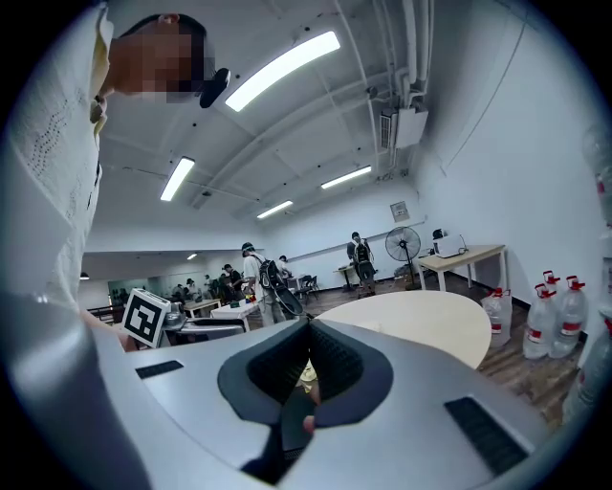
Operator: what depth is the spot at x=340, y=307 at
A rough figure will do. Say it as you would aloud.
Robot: One hundred eighteen centimetres.
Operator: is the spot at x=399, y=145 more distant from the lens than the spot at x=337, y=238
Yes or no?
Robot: No.
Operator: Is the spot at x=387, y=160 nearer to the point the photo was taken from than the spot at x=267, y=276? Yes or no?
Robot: No.
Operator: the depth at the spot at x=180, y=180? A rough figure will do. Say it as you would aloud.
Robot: One hundred ninety-eight centimetres.
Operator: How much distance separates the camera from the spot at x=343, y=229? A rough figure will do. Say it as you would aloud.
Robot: Five hundred fifty-eight centimetres.
